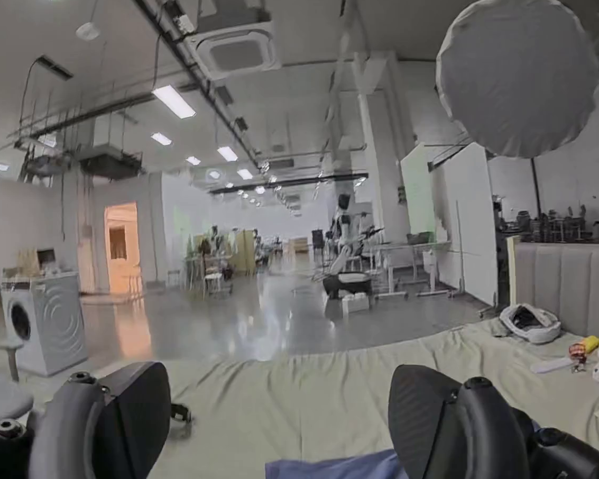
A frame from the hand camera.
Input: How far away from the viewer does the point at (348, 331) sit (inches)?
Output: 118.8 inches, roughly.
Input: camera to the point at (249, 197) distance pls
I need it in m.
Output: The camera is 7.850 metres from the point at (249, 197).
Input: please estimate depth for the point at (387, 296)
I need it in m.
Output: 4.271 metres.
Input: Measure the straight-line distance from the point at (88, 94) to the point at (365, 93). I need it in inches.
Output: Estimated: 251.5 inches.
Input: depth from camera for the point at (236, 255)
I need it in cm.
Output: Maybe 744.6 centimetres.
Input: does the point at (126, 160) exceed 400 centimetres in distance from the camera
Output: Yep
